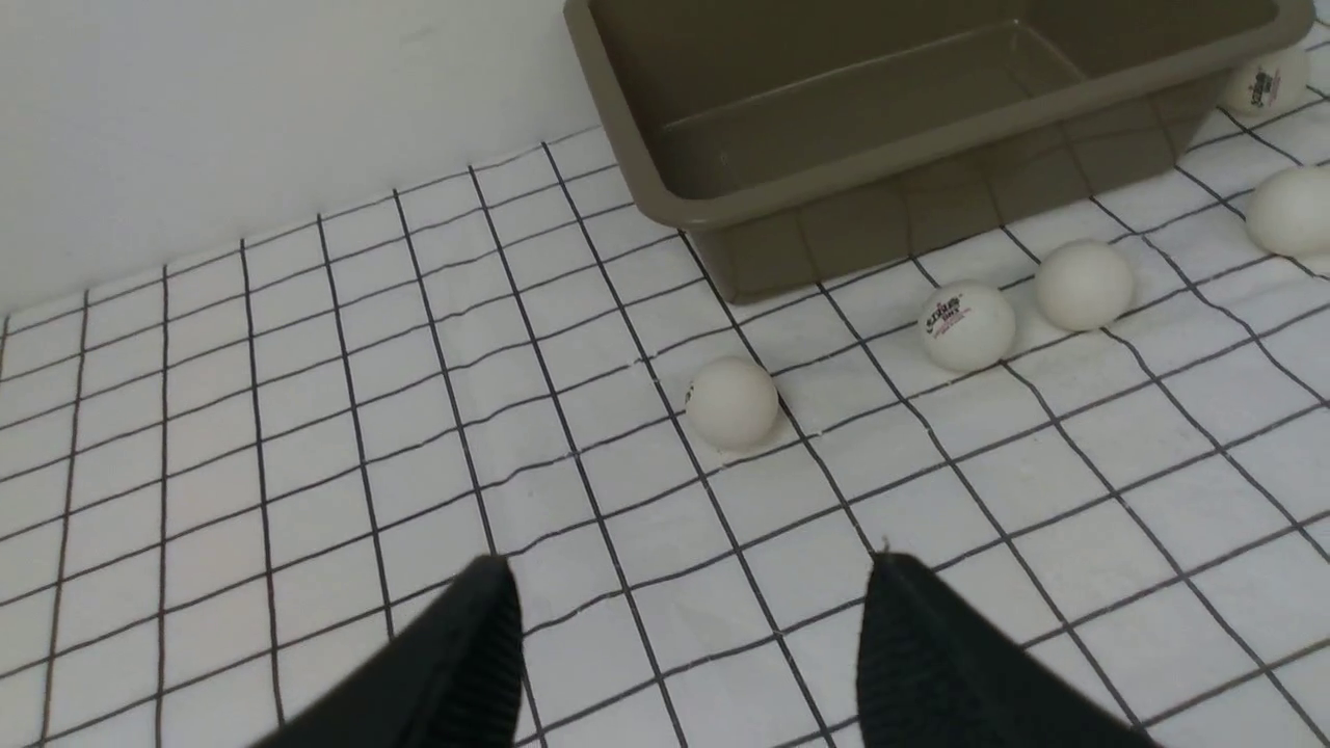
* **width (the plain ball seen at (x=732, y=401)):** 0.04 m
